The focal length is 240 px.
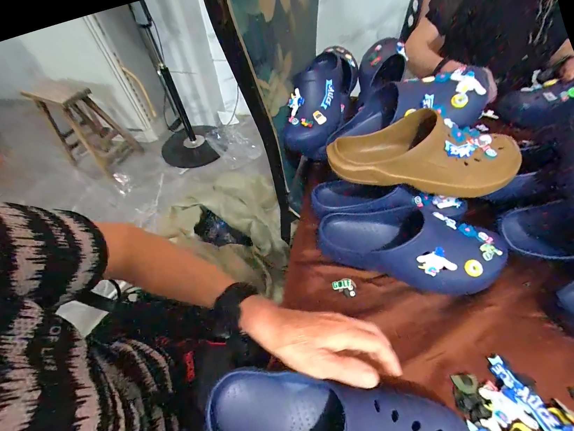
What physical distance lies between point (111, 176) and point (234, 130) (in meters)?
0.921

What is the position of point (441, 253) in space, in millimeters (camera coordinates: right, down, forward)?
(230, 57, 363)

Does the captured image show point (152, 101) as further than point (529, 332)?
Yes

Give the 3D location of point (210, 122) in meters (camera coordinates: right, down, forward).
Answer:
(-0.603, -0.736, 1.931)

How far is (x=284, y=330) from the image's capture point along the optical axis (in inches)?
10.07

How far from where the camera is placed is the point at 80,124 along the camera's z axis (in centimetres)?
154.3

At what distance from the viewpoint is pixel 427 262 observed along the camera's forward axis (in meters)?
0.366

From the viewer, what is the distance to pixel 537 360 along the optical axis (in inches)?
13.15

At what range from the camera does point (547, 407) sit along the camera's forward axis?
301 millimetres

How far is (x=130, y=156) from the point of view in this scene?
5.660ft

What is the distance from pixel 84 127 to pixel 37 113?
0.215 meters

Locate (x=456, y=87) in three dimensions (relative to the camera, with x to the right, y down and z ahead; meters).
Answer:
(0.292, -0.220, 0.420)

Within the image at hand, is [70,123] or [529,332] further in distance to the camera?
[70,123]

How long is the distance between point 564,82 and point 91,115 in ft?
7.041

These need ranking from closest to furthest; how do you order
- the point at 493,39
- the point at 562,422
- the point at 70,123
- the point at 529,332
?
1. the point at 562,422
2. the point at 529,332
3. the point at 493,39
4. the point at 70,123

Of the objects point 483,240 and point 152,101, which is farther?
point 152,101

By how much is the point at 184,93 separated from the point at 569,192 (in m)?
2.062

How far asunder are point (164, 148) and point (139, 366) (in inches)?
65.89

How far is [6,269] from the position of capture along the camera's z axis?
17.1 centimetres

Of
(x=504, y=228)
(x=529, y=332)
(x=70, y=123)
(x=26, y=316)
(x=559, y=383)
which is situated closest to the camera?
(x=26, y=316)

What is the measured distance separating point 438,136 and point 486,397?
1.135 ft

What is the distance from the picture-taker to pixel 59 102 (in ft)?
4.733

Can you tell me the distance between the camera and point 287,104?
534mm
